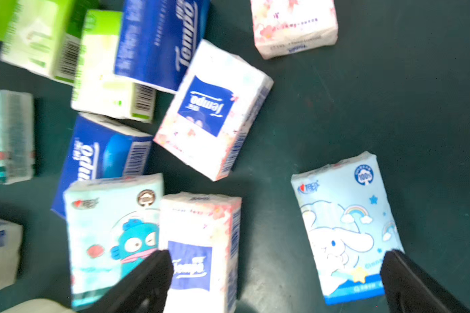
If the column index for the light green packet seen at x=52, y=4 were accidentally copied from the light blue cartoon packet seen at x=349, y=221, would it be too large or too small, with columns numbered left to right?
too large
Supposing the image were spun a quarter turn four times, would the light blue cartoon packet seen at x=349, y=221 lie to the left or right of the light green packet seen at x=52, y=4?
right
